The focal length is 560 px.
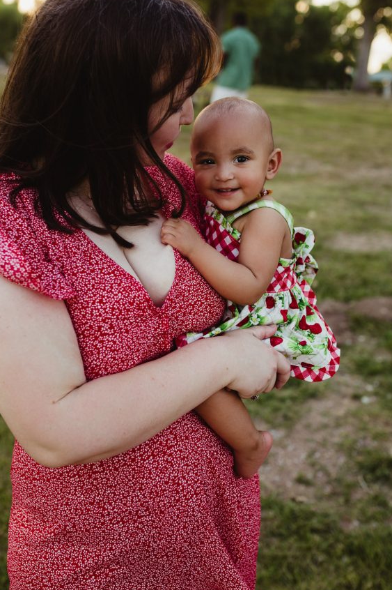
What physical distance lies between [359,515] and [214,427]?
5.65 feet

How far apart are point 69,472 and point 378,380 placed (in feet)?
9.72

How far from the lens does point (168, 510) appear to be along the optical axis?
1283 mm

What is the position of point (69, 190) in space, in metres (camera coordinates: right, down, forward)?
(-0.28, -0.23, 1.22)

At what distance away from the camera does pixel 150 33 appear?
110 centimetres

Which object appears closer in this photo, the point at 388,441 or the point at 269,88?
the point at 388,441

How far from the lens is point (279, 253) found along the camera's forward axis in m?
1.57

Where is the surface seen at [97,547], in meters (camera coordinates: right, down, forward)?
(-0.22, 0.56, 1.27)

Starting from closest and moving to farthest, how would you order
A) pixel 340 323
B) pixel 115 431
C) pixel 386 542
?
pixel 115 431
pixel 386 542
pixel 340 323

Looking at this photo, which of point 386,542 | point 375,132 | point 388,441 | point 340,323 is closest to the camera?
point 386,542

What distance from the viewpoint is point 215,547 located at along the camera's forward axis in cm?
140

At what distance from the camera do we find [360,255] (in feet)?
19.1

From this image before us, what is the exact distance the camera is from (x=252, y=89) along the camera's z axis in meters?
28.5

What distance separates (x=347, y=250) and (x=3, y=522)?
14.6 ft

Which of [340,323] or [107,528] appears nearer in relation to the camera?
[107,528]

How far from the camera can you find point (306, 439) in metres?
3.28

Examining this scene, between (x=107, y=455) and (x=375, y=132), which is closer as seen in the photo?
(x=107, y=455)

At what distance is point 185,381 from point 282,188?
7.71m

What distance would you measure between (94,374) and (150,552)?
49 centimetres

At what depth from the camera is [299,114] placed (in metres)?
18.6

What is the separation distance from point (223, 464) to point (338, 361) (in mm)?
579

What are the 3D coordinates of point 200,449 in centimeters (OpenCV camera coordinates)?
(1, 37, 136)

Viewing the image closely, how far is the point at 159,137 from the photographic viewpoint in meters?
1.24
